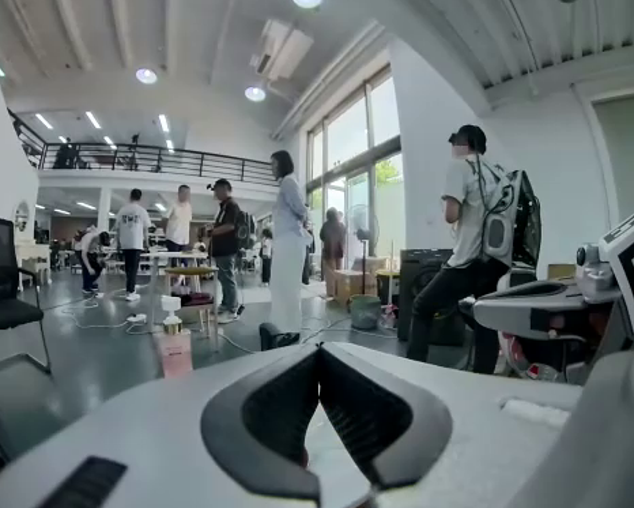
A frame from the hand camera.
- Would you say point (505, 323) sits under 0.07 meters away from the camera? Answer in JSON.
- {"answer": false}
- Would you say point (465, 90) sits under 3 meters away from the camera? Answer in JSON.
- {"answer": true}
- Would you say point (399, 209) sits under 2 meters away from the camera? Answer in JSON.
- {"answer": false}
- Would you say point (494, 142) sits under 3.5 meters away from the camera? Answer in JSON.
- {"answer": true}
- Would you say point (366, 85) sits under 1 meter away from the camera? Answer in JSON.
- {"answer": false}
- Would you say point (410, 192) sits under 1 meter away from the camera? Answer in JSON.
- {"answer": false}
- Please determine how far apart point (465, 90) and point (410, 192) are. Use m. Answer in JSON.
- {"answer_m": 1.41}
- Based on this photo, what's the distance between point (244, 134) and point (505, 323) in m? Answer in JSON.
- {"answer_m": 6.32}
